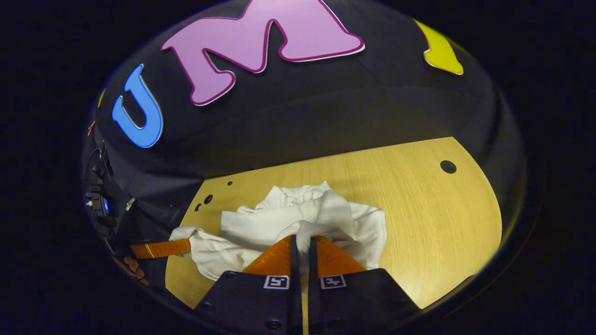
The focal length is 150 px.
Operator: Depth comparison between point column 410, row 101 and point column 297, row 153: which is farther? Answer in JSON.
Robot: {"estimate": "point column 297, row 153"}
Operator: In this picture, how far from the camera is point column 393, row 124 in cm? Answer in JSON.
Robot: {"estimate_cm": 31.7}
Operator: Compute the depth of the table at pixel column 418, row 210 in camera coordinates. I need it in cm. Answer in JSON.
Robot: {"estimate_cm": 22.9}
Operator: Point column 381, row 179 and point column 224, row 178: which is further from the camera? Answer in JSON.
Robot: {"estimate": "point column 224, row 178"}
Operator: How far does the camera sit from point column 353, row 152 in cm? Answer in JSON.
Robot: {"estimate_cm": 43.2}
